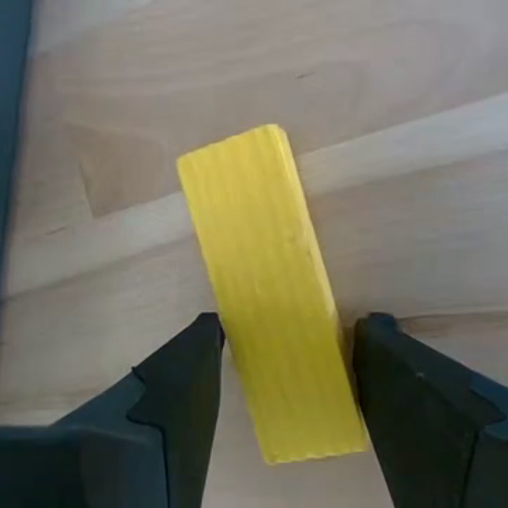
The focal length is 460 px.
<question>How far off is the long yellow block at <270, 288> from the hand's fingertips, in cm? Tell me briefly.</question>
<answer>Measured at the fingertips, my distance to the long yellow block at <270, 288> is 1.7 centimeters.</answer>
